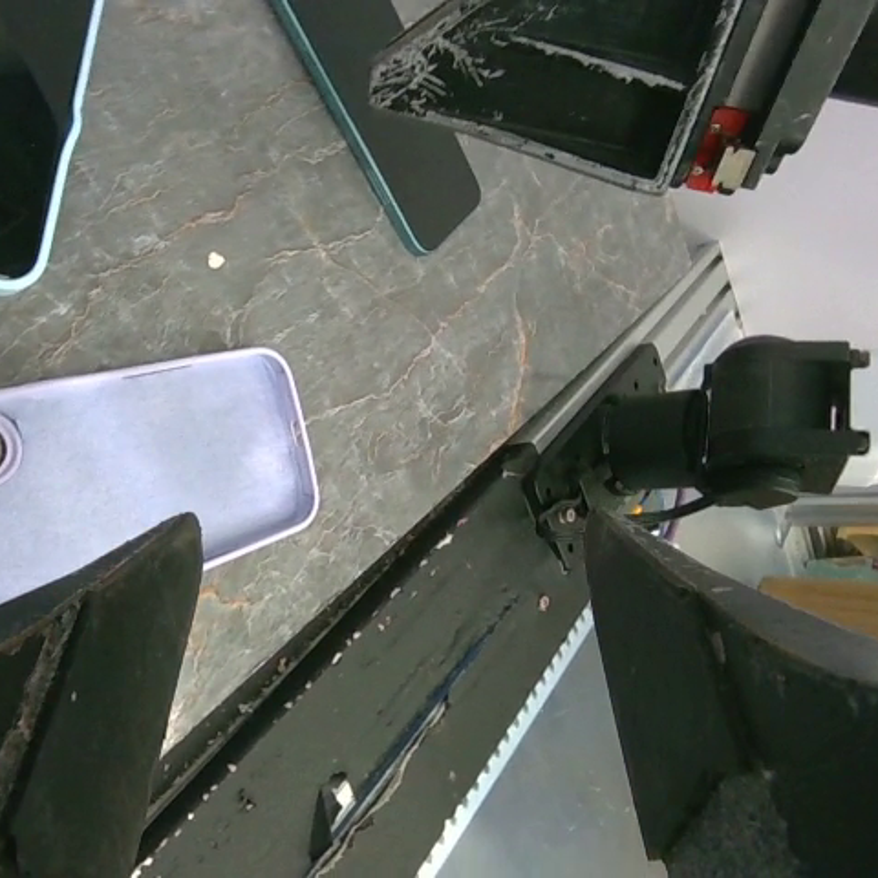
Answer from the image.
**Right or left: which way to slide the gripper toward the phone at (x=419, y=174)?**
right

**What's the remaining forward stroke to the phone at (x=419, y=174) (mm)?**
approx. 257 mm

